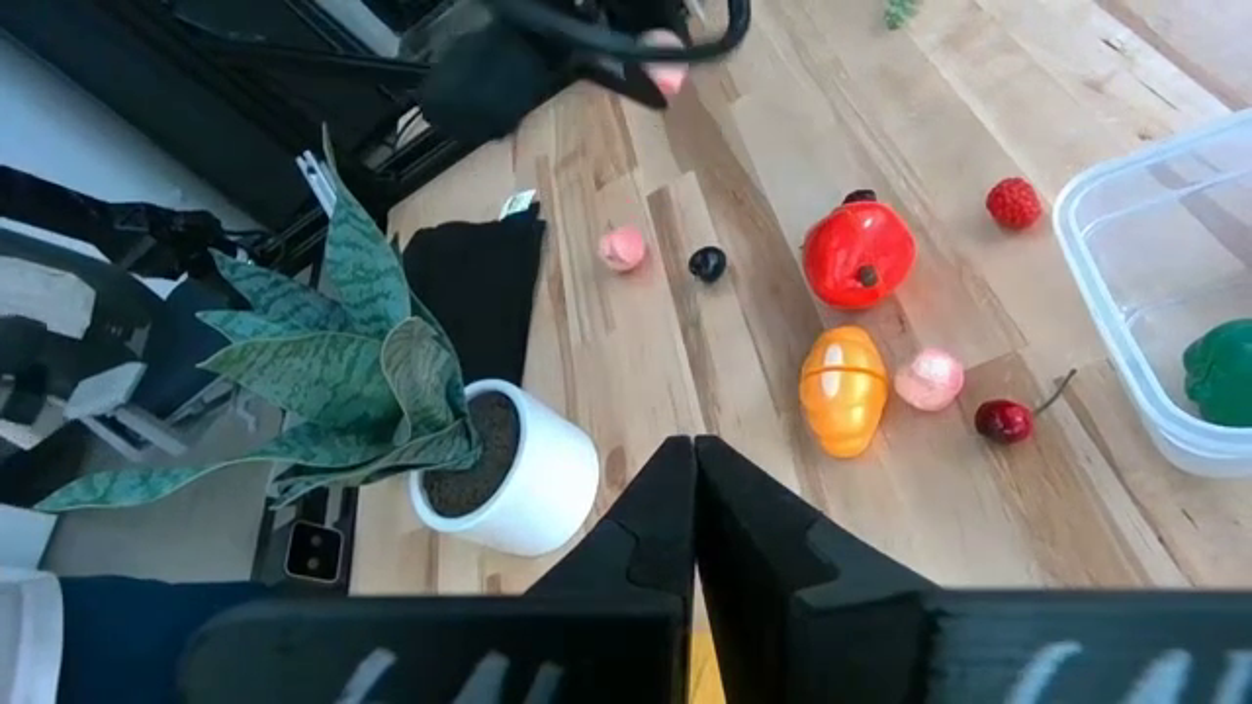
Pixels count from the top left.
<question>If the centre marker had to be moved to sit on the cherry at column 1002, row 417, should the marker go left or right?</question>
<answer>Right.</answer>
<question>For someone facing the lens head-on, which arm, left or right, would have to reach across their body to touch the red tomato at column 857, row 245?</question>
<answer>Right.</answer>
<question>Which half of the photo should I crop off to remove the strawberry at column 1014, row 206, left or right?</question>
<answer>Right.</answer>
